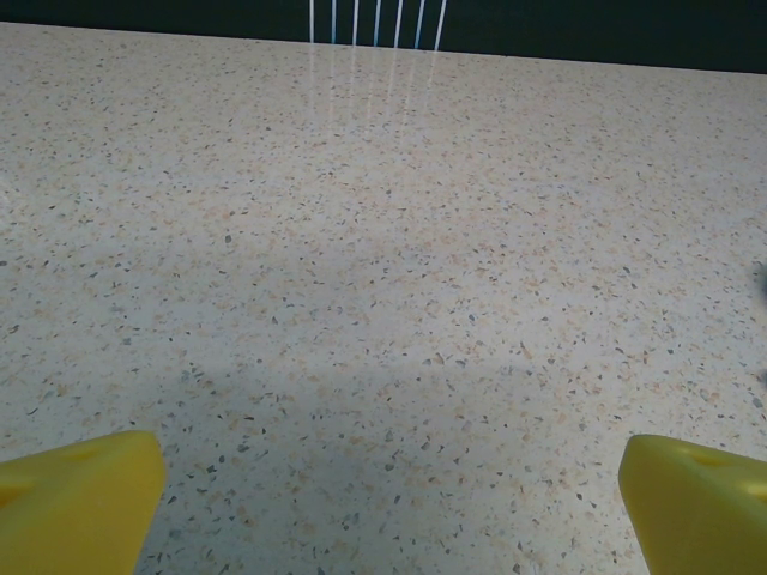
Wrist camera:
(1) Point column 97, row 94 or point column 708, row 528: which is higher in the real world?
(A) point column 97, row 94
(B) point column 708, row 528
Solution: B
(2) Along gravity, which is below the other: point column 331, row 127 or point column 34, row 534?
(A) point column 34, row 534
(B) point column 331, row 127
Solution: B
